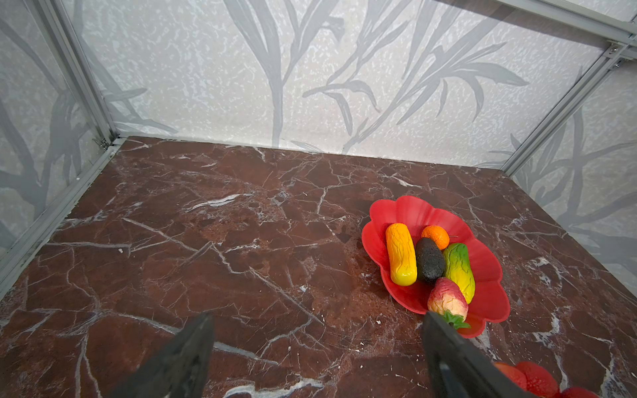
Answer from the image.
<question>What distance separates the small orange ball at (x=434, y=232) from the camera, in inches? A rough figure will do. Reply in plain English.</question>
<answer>The small orange ball at (x=434, y=232) lies at roughly 17 in from the camera.</answer>
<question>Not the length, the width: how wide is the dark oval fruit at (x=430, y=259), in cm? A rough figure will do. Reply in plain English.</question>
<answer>For the dark oval fruit at (x=430, y=259), the width is 5 cm.</answer>
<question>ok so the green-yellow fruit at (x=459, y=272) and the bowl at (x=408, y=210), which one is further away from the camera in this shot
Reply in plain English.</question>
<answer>From the camera's viewpoint, the farther of the green-yellow fruit at (x=459, y=272) and the bowl at (x=408, y=210) is the bowl.</answer>
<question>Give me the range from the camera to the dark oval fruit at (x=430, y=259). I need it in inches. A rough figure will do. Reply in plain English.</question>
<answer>The camera is separated from the dark oval fruit at (x=430, y=259) by 15 in.</answer>
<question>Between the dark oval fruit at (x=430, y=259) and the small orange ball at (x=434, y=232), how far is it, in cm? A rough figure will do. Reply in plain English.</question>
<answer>A straight line from the small orange ball at (x=434, y=232) to the dark oval fruit at (x=430, y=259) would be 7 cm long.</answer>
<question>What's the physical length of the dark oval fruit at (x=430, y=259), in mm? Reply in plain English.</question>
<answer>Measured end to end, the dark oval fruit at (x=430, y=259) is approximately 81 mm.</answer>
